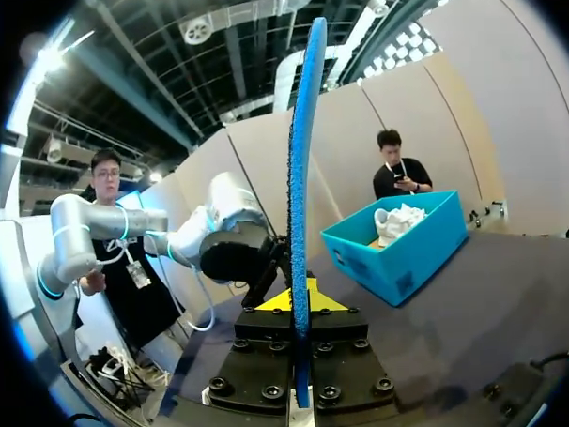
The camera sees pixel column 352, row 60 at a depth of 4.1 m.
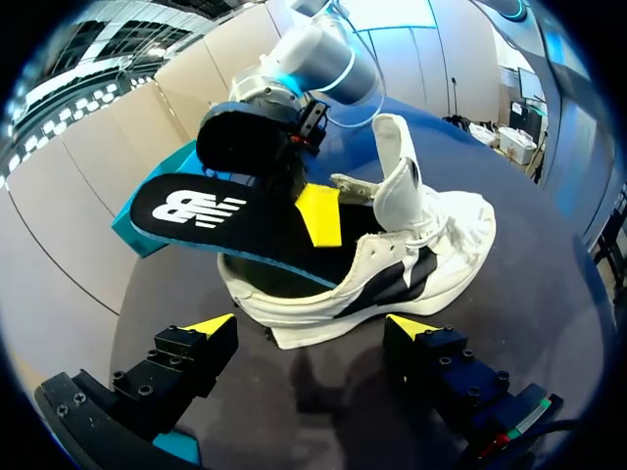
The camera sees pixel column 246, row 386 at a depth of 0.2 m.
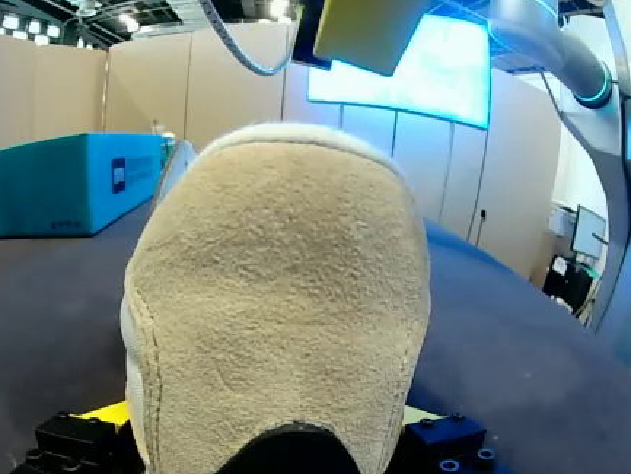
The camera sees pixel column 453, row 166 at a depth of 2.3 m.
